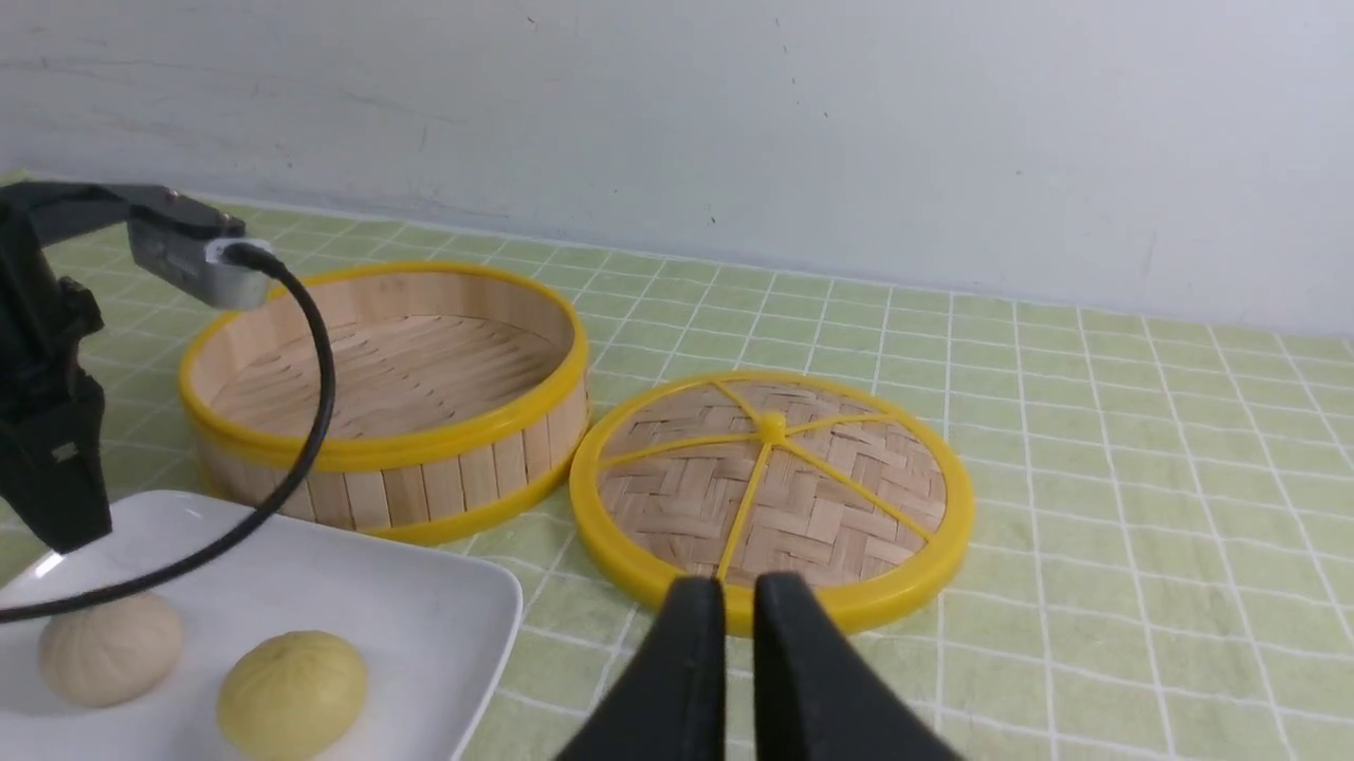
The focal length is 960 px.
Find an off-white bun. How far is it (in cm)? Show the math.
Position in the image: (110, 646)
Opposite edges: (99, 605), (125, 701)
Size in pixels = sqrt((125 - 99)^2 + (701 - 605)^2) = 99 px
Physical size ≈ 4.2 cm
Depth = focal length * physical size / size in pixels = 960 * 4.2 / 99 = 40.7 cm
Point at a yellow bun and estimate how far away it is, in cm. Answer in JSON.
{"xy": [293, 688], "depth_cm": 37.6}
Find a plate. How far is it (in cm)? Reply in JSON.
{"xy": [420, 604], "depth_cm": 46.5}
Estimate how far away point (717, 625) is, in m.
0.102
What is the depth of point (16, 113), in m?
0.936
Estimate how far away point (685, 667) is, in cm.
9.1
